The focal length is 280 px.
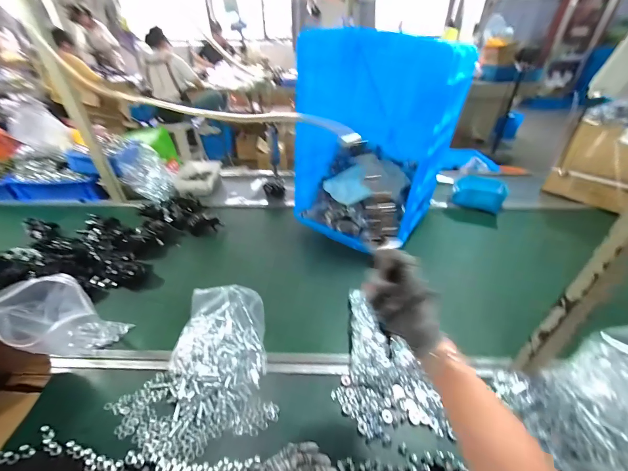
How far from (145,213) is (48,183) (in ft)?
1.611

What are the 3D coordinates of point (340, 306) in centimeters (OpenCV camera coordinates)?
(8.0, 21.7, 86.9)

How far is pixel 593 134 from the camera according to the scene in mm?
1037

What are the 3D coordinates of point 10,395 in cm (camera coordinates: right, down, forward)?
(-59.2, 31.3, 55.6)

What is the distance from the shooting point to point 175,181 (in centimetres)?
111.7

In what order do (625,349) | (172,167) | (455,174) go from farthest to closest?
(172,167) → (455,174) → (625,349)

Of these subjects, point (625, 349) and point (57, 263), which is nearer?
point (625, 349)

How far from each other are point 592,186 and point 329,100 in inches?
35.79

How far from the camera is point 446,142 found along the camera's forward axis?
0.844 metres

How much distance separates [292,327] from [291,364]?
0.256 m

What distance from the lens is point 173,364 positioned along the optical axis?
1.903 ft

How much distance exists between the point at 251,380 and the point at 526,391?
1.677ft

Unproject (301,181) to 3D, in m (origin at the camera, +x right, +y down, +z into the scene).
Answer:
(-0.039, -0.176, 0.924)

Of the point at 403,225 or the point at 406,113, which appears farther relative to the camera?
the point at 406,113

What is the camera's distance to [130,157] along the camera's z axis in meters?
1.146

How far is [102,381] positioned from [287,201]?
0.785 metres

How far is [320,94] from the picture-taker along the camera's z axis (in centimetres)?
86.7

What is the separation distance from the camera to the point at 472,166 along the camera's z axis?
53.94 inches

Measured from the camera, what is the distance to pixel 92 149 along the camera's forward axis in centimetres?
102.4

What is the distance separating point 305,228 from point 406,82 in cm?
53.8

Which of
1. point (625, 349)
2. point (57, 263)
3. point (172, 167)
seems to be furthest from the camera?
point (172, 167)

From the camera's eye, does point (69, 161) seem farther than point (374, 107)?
Yes

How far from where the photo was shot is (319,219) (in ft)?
3.063
